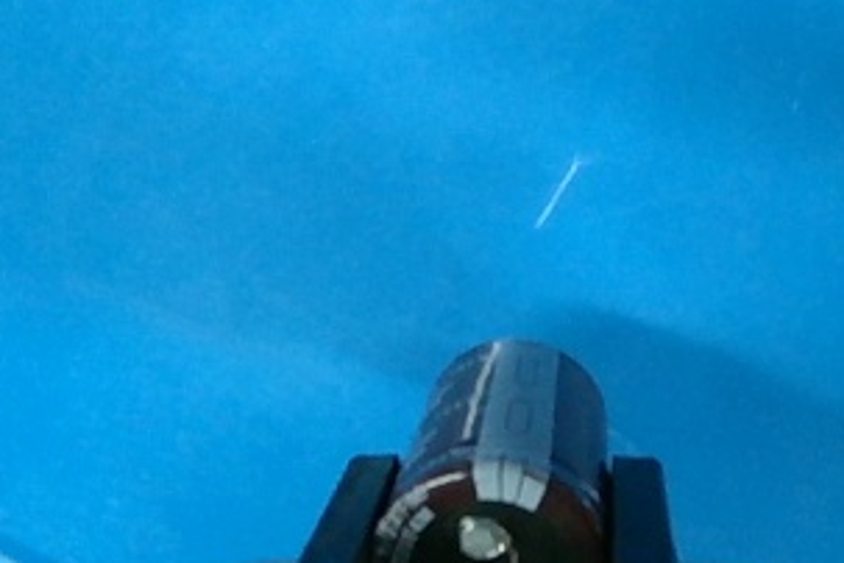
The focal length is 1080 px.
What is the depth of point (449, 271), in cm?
20.3
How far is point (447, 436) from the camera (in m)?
0.15
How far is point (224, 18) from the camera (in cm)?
19.6
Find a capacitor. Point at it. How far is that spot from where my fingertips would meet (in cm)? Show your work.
Where the fingertips would meet: pixel (500, 559), depth ≈ 16.4 cm
Capacitor: pixel (494, 508), depth ≈ 13.4 cm
Ahead = object depth − fingertip depth = 13.4 − 16.4 = -3.0 cm
Right of the fingertips ≈ 0.1 cm
Down from the fingertips ≈ -1.8 cm
Distance = √(ahead² + right² + down²) = √((-3.0)² + 0.1² + (-1.8)²) = 3.5 cm
